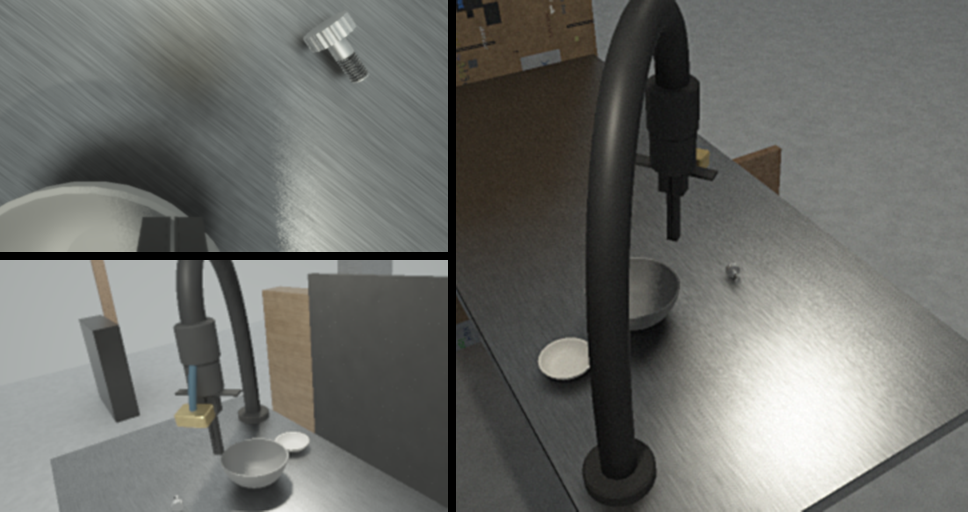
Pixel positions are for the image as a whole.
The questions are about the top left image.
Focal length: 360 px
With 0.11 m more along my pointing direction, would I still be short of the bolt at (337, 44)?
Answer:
No
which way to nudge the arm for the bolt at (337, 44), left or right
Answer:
Right
